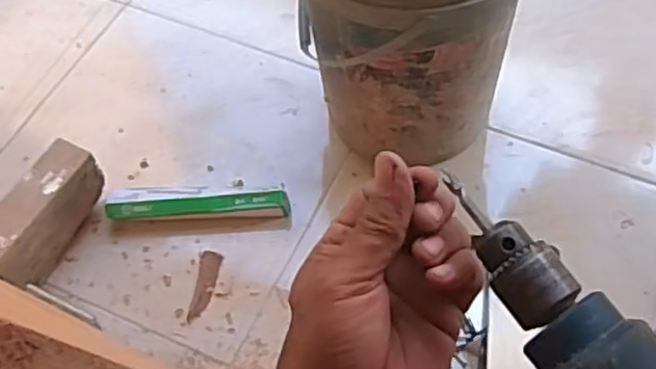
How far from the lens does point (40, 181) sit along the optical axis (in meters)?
0.95

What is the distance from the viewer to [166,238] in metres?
1.01

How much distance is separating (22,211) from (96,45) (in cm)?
40.1

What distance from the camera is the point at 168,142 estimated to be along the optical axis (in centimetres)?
111.2

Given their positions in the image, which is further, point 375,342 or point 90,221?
point 90,221

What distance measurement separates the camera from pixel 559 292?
0.975 ft

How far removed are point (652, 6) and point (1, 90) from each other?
1.10 meters

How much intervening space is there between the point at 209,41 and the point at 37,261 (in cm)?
46.9

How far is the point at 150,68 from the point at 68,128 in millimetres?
163

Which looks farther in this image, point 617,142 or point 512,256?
point 617,142

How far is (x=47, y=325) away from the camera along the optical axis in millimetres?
822

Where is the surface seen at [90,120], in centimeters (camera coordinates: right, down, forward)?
(-37.0, -10.0, 113.8)

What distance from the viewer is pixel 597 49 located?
45.70 inches

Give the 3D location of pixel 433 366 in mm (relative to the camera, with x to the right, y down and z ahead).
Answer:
(53, 91, 343)

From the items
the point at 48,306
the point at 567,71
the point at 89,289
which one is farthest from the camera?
the point at 567,71

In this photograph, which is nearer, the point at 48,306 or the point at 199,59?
the point at 48,306

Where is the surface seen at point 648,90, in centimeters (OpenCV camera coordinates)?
(52.0, -15.3, 110.9)

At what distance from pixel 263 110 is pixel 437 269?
0.82m

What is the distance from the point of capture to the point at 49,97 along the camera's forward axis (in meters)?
1.18

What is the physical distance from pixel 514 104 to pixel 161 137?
0.56 m

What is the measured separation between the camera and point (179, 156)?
1096 mm

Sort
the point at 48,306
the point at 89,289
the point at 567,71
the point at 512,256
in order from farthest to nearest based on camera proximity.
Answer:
the point at 567,71
the point at 89,289
the point at 48,306
the point at 512,256

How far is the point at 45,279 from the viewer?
98.9 centimetres
